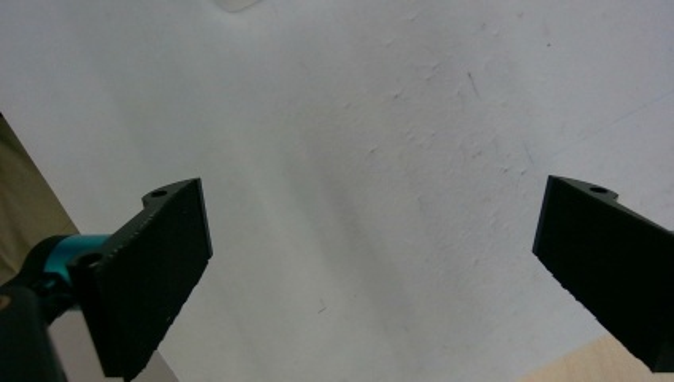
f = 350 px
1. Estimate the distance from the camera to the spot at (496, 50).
190 mm.
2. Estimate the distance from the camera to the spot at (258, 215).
196 mm.
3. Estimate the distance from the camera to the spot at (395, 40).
188 mm.
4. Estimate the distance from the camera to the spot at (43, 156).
187 mm.
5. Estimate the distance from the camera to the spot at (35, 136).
186 mm.
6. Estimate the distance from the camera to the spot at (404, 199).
198 mm.
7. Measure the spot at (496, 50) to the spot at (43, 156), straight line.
256 mm.
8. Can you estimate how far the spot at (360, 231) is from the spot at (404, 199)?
31 mm.
